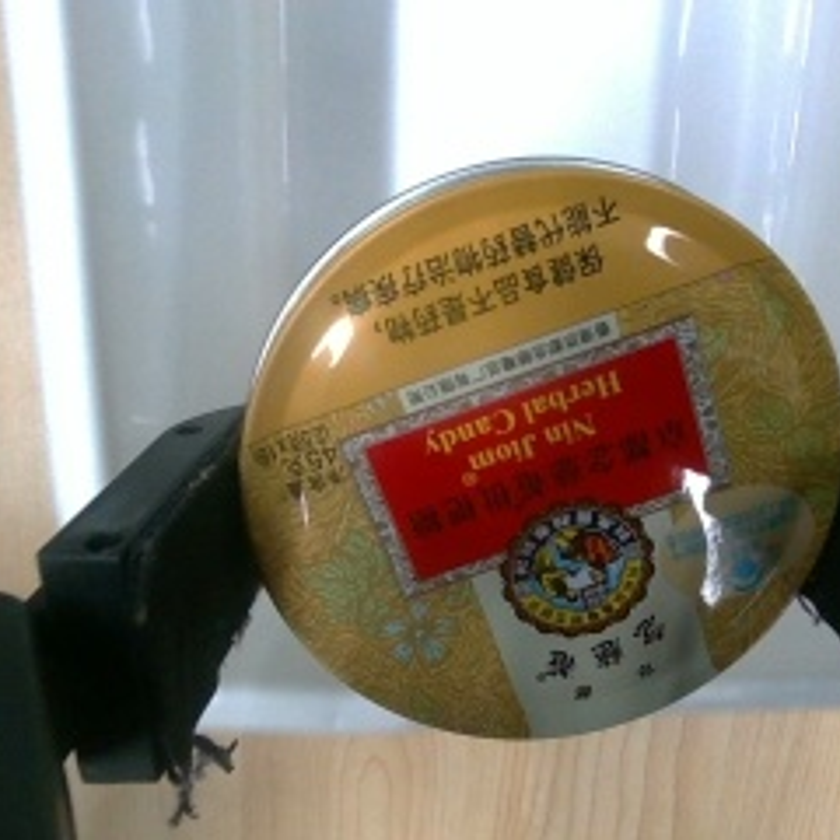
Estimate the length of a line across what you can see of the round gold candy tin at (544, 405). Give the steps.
True size: about 6.4 cm
Opposite edges: (544, 162), (544, 736)
Size in the image = 736 - 162 = 574 px
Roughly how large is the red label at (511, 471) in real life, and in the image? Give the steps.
True size: about 3.4 cm
Opposite edges: (389, 517), (694, 404)
Size in the image = sqrt((694 - 389)^2 + (517 - 404)^2) = 325 px
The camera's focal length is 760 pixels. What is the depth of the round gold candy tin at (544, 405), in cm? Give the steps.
Depth = focal length * true size / size in the image = 760 * 6.4 / 574 = 8.5 cm
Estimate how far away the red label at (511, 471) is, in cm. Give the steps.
Depth = focal length * true size / size in the image = 760 * 3.4 / 325 = 8.0 cm
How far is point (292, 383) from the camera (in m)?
0.077
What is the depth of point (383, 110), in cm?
21.6
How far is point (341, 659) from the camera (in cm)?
8.6
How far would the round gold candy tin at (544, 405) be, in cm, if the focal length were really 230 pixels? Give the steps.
Depth = focal length * true size / size in the image = 230 * 6.4 / 574 = 2.6 cm
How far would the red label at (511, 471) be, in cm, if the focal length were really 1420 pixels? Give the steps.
Depth = focal length * true size / size in the image = 1420 * 3.4 / 325 = 14.9 cm
